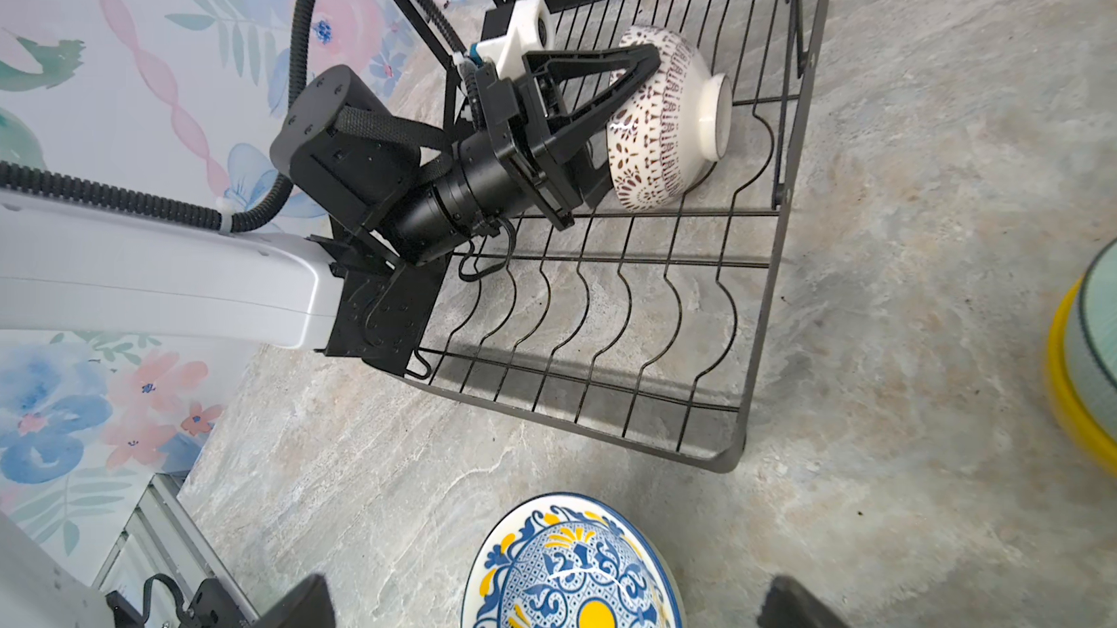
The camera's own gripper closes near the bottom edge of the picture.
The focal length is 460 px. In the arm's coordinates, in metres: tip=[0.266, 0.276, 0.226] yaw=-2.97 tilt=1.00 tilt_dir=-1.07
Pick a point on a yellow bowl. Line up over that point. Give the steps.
Yellow bowl: at (1084, 427)
Going straight down, the gripper lands at: (720, 592)
Error right in the picture ~ 0.158 m
Error up in the picture ~ 0.057 m
Picture right, in the arm's axes = (cos(yaw), sin(yaw)) = (cos(-2.97), sin(-2.97)) = (-0.985, -0.171)
Picture up, in the arm's axes = (-sin(yaw), cos(yaw)) = (0.171, -0.985)
Move = error right * picture right + error up * picture up = 0.158 * (-0.985, -0.171) + 0.057 * (0.171, -0.985) = (-0.146, -0.083) m
New position = tip + move = (0.266, 0.276) + (-0.146, -0.083) = (0.120, 0.193) m
Length of the move = sqrt((-0.146)**2 + (-0.083)**2) = 0.168 m
Lined up before the move (within 0.02 m)? 0.168 >= 0.02, so no
